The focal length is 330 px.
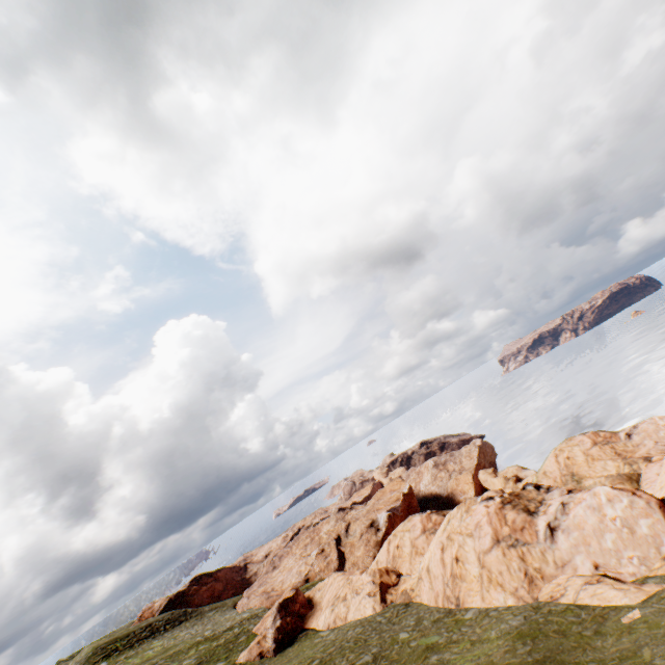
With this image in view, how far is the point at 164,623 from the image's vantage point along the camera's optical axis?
2223 inches

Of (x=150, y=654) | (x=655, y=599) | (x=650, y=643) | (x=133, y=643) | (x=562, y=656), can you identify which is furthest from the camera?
(x=133, y=643)

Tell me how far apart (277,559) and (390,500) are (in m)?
29.0

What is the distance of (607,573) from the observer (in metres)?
19.5

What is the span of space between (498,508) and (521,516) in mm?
1635

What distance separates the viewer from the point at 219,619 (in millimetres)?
52062

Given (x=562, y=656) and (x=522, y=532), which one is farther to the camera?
(x=522, y=532)

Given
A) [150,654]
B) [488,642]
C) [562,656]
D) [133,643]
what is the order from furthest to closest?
1. [133,643]
2. [150,654]
3. [488,642]
4. [562,656]

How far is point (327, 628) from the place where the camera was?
3206cm

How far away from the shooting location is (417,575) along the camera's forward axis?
1189 inches

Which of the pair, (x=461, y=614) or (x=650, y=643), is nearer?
(x=650, y=643)

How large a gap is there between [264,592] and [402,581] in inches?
1414

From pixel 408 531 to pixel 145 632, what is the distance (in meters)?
49.9

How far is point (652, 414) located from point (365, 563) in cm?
5897

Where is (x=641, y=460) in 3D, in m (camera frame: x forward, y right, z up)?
(35.75, 33.24, -13.80)

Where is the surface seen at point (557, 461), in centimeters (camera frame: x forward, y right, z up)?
(4488, 3036, -1746)

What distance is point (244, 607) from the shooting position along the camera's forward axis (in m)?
53.4

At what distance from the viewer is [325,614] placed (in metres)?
34.0

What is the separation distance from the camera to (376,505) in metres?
68.8

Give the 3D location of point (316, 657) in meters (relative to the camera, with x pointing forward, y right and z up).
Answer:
(23.20, -1.12, -22.66)

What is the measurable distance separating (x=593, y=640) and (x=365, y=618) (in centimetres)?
1996

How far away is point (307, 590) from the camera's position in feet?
157

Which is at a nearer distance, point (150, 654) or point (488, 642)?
point (488, 642)
